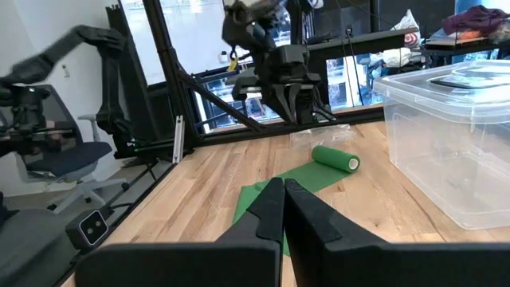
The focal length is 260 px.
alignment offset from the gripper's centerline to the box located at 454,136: Right 8.4 inches, down 1.5 inches
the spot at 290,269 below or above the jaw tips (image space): Below
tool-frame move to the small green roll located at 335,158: Right 5.2 inches, down 5.6 inches, forward 14.0 inches
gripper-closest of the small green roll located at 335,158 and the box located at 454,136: The box
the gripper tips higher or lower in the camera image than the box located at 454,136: Lower
